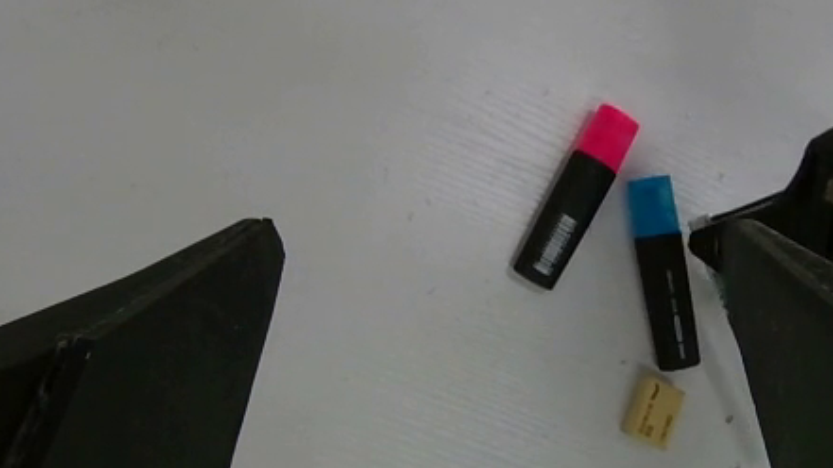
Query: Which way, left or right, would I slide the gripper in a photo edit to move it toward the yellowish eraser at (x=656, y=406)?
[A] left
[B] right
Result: B
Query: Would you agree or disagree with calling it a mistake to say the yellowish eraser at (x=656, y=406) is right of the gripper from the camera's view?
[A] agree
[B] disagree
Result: B
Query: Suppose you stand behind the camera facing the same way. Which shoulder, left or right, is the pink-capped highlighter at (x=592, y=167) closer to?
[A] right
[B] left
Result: A
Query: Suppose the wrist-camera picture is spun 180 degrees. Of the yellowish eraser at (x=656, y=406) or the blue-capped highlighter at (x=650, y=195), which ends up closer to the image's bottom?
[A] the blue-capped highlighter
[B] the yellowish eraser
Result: A
